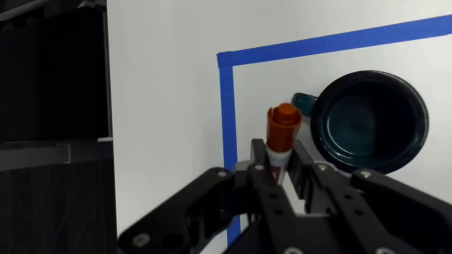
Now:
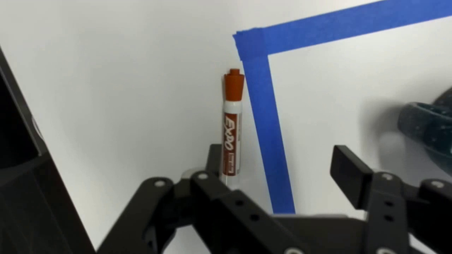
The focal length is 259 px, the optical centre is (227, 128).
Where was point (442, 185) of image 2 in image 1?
on the gripper
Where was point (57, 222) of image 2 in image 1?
[106, 225]
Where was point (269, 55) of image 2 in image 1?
[233, 66]
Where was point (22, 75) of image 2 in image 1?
[114, 68]
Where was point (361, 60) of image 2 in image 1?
[283, 73]
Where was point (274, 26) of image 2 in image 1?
[238, 51]
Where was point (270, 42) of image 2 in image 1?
[235, 59]
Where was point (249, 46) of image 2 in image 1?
[223, 61]
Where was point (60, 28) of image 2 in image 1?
[137, 46]
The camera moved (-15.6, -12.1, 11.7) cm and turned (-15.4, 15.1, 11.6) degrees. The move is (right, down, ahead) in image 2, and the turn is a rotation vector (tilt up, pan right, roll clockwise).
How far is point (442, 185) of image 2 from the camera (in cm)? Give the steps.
Same point in image 1: it moves with the camera, so can't triangulate
Depth by eye ≈ 11.1 cm
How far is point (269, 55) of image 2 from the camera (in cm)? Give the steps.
Same point in image 1: (233, 66)
Lens distortion: small
Without the rotation = (233, 66) rotated by (15.4, -15.1, -11.6) degrees = (138, -11)
Disparity in x = 138 − 269 = -131 px
Pixels from centre = 138 − 227 = -89 px
Depth = (focal length × move right − pixels from centre × move ahead) ÷ disparity = (259 × (-15.6) − (-89) × 11.7) ÷ (-131) = (-4040.4 − (-1041.3)) ÷ (-131) = -2999.1 ÷ (-131) = 22.9 cm
